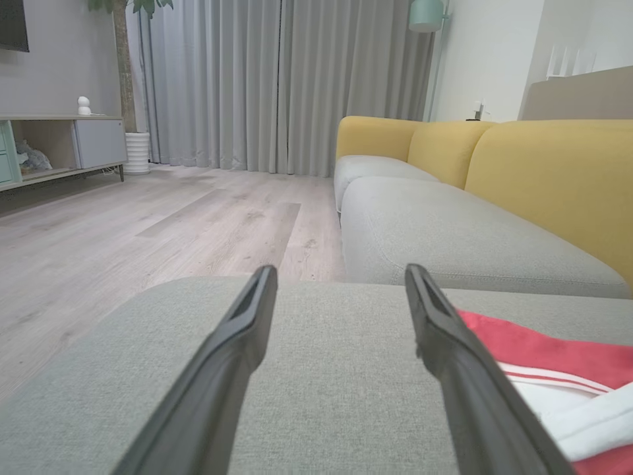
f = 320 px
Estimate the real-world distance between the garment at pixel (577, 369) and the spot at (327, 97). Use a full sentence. The real-world distance between the garment at pixel (577, 369) and the spot at (327, 97) is approximately 11.9 feet.
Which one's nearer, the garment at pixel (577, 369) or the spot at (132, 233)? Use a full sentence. Looking at the garment at pixel (577, 369) and the spot at (132, 233), the camera sits closer to the garment at pixel (577, 369).
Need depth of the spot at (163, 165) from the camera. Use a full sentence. The spot at (163, 165) lies at roughly 11.9 feet from the camera.
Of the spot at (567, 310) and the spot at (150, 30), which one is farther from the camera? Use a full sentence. Of the spot at (150, 30) and the spot at (567, 310), the one farther from the camera is the spot at (150, 30).
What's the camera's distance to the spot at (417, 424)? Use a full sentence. Measured from the camera, the spot at (417, 424) is 0.7 feet away.
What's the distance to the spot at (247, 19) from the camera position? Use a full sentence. From the lens, the spot at (247, 19) is about 10.7 feet away.
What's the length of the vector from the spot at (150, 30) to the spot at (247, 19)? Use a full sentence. The straight-line distance between the spot at (150, 30) and the spot at (247, 19) is 3.2 feet.
